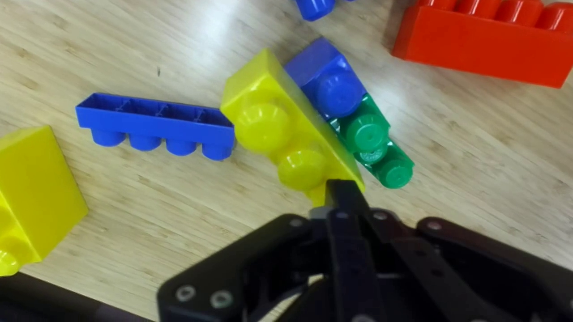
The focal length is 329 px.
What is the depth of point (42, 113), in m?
0.310
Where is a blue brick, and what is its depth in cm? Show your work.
Pixel: (156, 121)
Edges: (151, 150), (158, 100)
Apparent size = sqrt((158 - 151)^2 + (150 - 100)^2) = 50 px
Physical size ≈ 4.5 cm
Distance = focal length * physical size / apparent size = 329 * 4.5 / 50 = 29.6 cm
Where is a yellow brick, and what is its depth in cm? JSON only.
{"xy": [287, 129], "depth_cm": 16.6}
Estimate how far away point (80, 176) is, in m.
0.335
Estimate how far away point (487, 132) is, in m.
0.303
